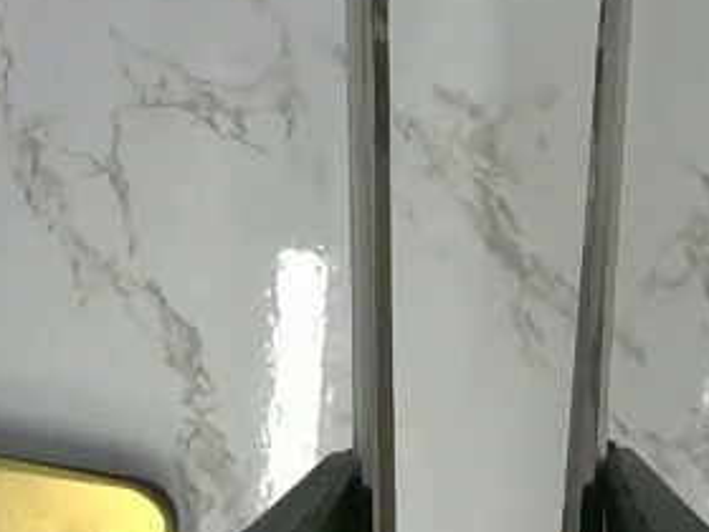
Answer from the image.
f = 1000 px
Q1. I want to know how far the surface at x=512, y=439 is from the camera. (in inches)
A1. ~10.9 inches

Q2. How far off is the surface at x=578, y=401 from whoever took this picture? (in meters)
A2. ~0.272 meters

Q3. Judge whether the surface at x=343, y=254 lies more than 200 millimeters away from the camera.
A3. yes

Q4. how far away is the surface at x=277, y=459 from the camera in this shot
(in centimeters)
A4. ~28.5 centimeters

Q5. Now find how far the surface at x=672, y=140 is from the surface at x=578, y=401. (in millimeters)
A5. ~76 millimeters

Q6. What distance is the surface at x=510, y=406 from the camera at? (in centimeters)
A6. ~27.5 centimeters

